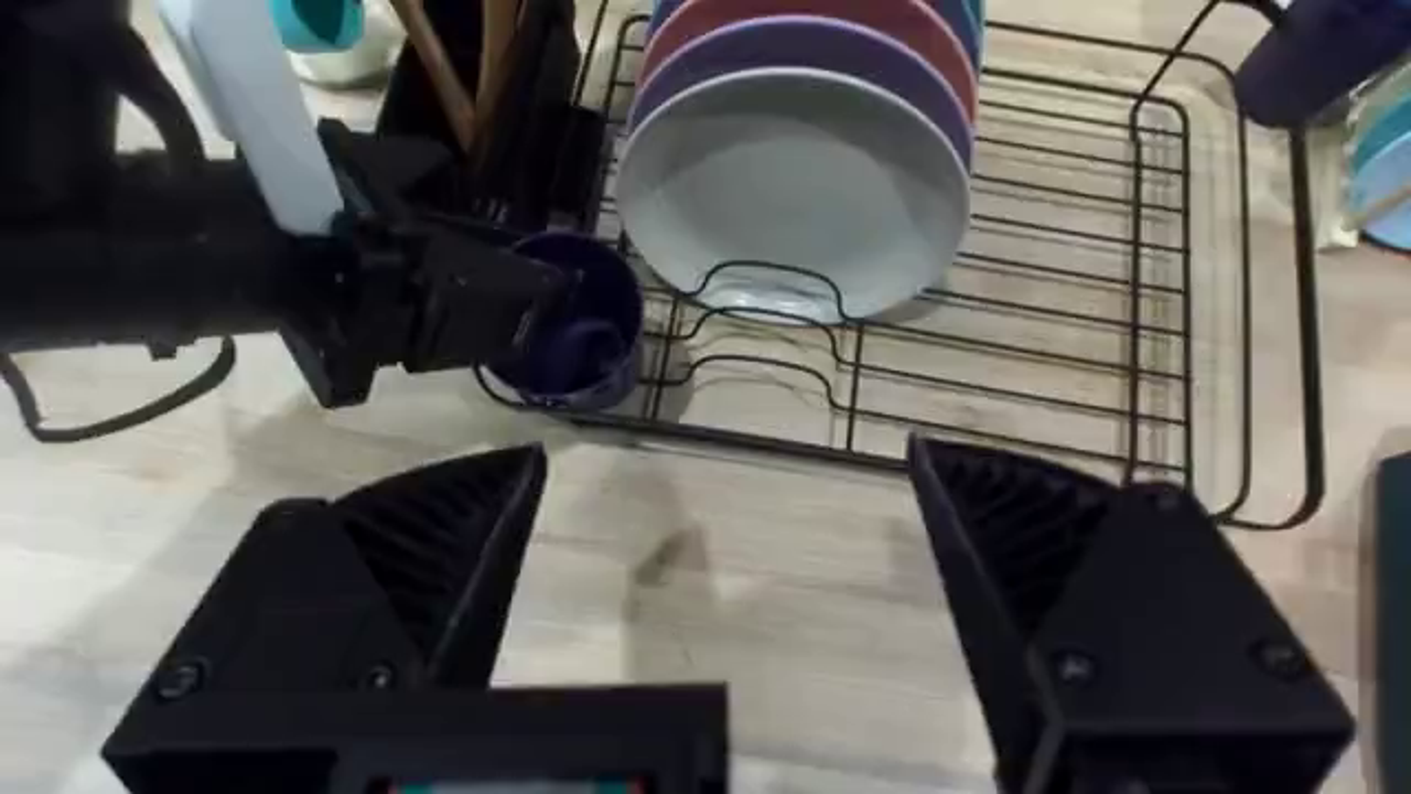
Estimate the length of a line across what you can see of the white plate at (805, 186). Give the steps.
Real span ≈ 17.0 cm
Opposite edges: (622, 165), (966, 218)
Span in pixels = √((966 - 622)² + (218 - 165)²) = 348 px
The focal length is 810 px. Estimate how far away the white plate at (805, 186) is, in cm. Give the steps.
Depth = focal length × real span / span in pixels = 810 × 17.0 / 348 = 39.6 cm
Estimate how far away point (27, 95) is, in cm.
18.9
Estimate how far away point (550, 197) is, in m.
0.458
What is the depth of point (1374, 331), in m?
0.493
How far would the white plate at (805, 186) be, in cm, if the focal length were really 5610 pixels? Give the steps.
Depth = focal length × real span / span in pixels = 5610 × 17.0 / 348 = 274.1 cm
